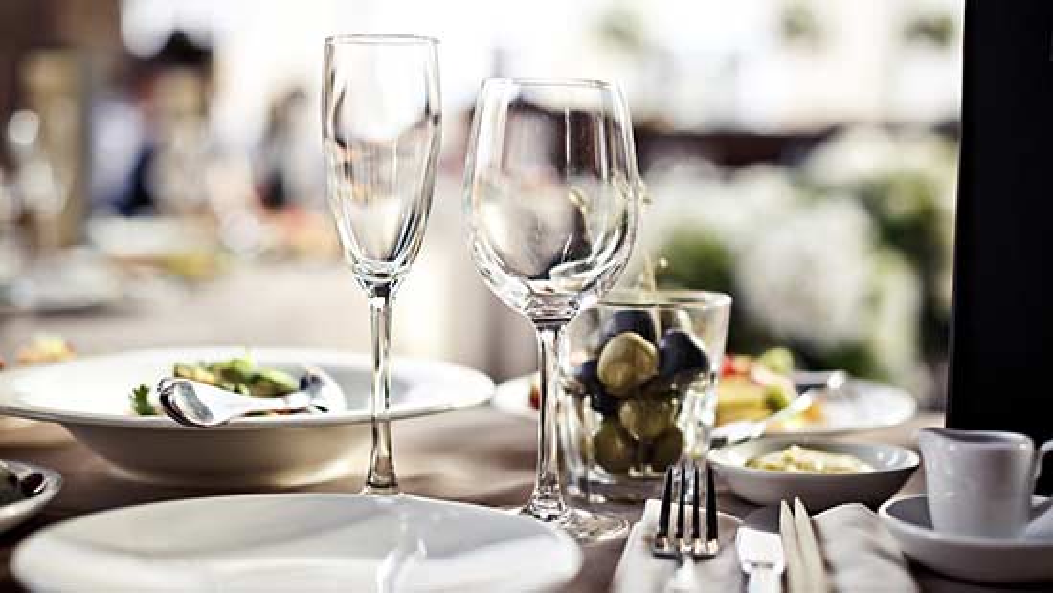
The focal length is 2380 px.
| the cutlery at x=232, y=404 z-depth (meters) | 1.28 |
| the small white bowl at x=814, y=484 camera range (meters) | 1.25 |
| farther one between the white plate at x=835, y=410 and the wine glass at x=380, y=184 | white plate |
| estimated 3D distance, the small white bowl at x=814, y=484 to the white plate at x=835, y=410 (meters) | 0.31 |
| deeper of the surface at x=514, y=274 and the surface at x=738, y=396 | surface at x=738, y=396 |
